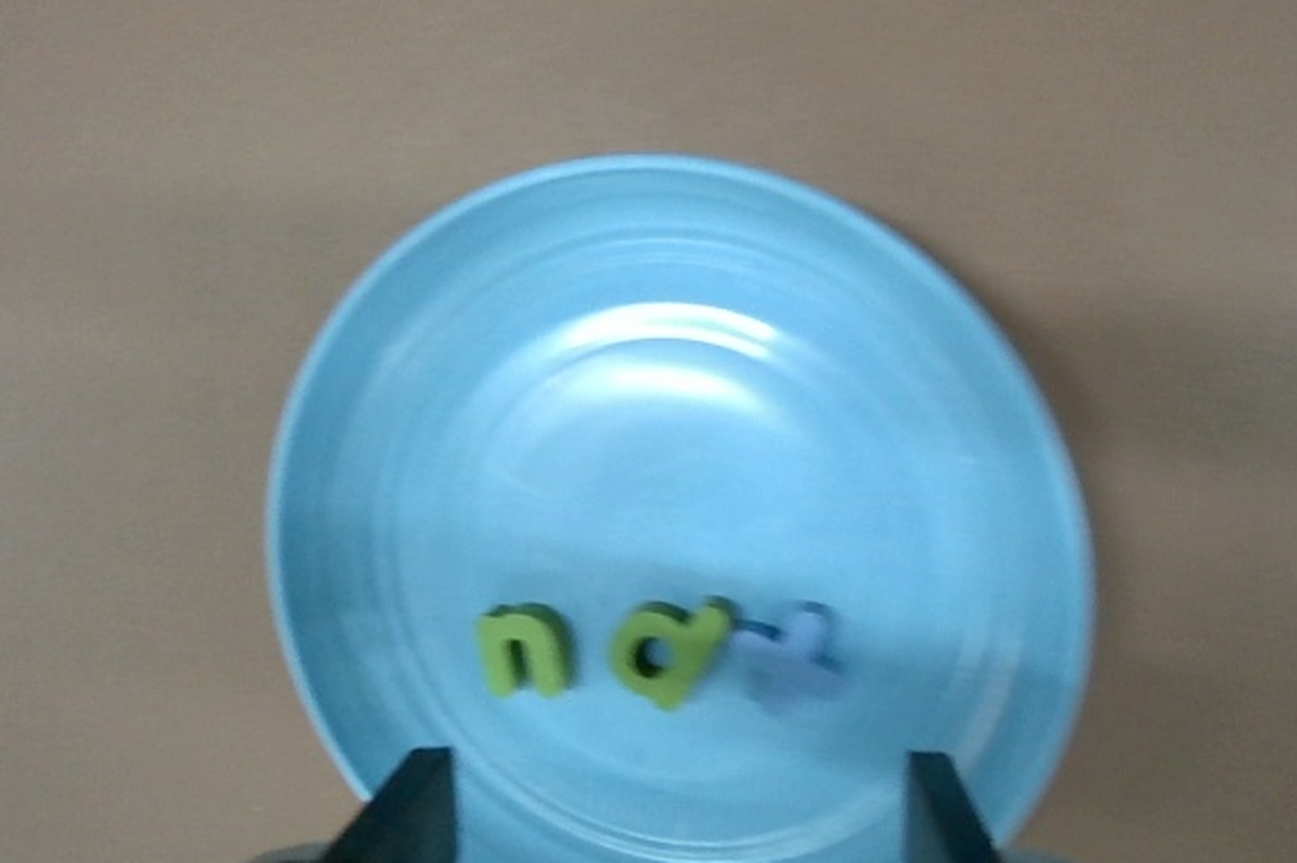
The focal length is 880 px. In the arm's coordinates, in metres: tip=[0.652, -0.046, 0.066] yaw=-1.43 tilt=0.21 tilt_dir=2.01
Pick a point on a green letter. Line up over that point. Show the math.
Green letter: pixel (664, 648)
Spot straight below the gripper: (745, 681)
Offset right in the picture ≈ -0.021 m
Offset up in the picture ≈ 0.009 m
Picture right, in the arm's axes = (cos(yaw), sin(yaw)) = (cos(-1.43), sin(-1.43)) = (0.140, -0.990)
Picture up, in the arm's axes = (-sin(yaw), cos(yaw)) = (0.990, 0.140)
Move = offset right × picture right + offset up × picture up = -0.021 × (0.140, -0.990) + 0.009 × (0.990, 0.140) = (0.006, 0.022) m
New position = tip + move = (0.652, -0.046) + (0.006, 0.022) = (0.658, -0.024) m
Length of the move = √(0.006² + 0.022²) = 0.023 m
Lined up before moving (within 0.02 m)? 0.023 ≥ 0.02, so no
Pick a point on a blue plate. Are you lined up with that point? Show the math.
Blue plate: pixel (628, 382)
Spot straight below the gripper: (745, 681)
Offset right in the picture ≈ -0.028 m
Offset up in the picture ≈ 0.078 m
Picture right, in the arm's axes = (cos(yaw), sin(yaw)) = (cos(-1.43), sin(-1.43)) = (0.140, -0.990)
Picture up, in the arm's axes = (-sin(yaw), cos(yaw)) = (0.990, 0.140)
Move = offset right × picture right + offset up × picture up = -0.028 × (0.140, -0.990) + 0.078 × (0.990, 0.140) = (0.073, 0.039) m
New position = tip + move = (0.652, -0.046) + (0.073, 0.039) = (0.725, -0.007) m
Length of the move = √(0.073² + 0.039²) = 0.083 m
Lined up (within 0.02 m)? 0.083 ≥ 0.02, so no
